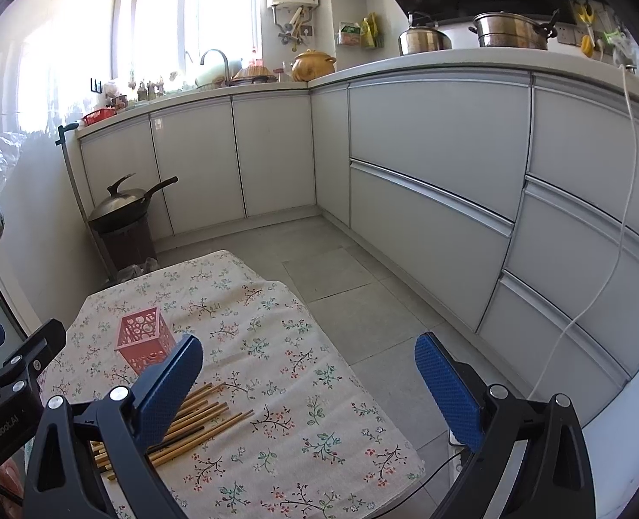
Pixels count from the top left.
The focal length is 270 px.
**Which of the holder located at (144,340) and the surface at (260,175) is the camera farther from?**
The surface at (260,175)

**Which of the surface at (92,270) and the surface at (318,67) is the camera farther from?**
The surface at (318,67)

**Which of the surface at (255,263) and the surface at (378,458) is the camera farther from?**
The surface at (255,263)

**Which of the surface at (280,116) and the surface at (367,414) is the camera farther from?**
The surface at (280,116)

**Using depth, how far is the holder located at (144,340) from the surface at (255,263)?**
86.2 cm

